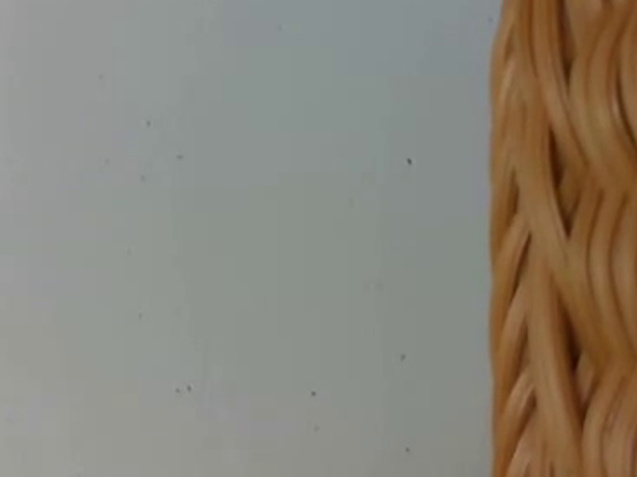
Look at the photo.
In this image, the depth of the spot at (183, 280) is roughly 25 cm.
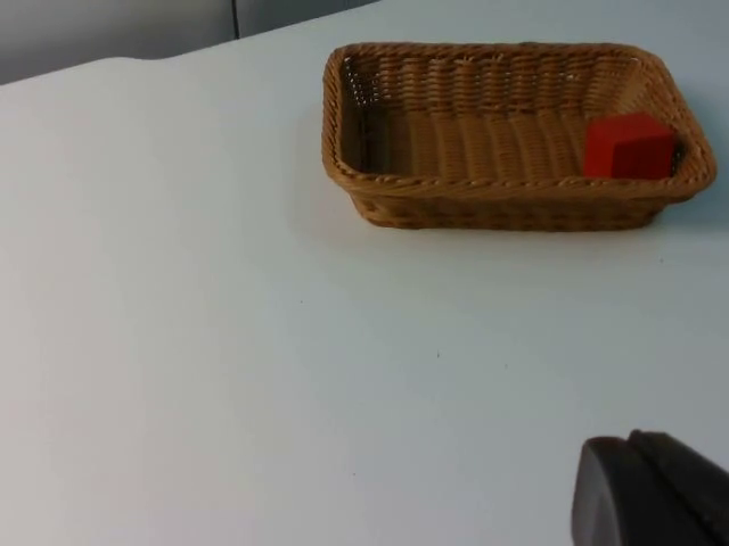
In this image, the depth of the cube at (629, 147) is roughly 54 cm.
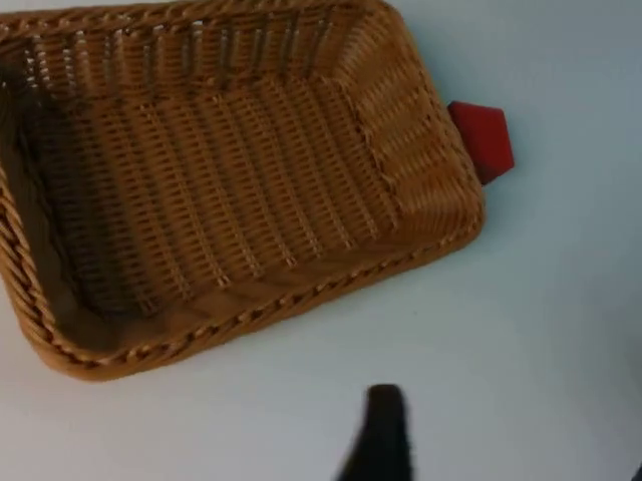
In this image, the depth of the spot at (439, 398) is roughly 44 cm.
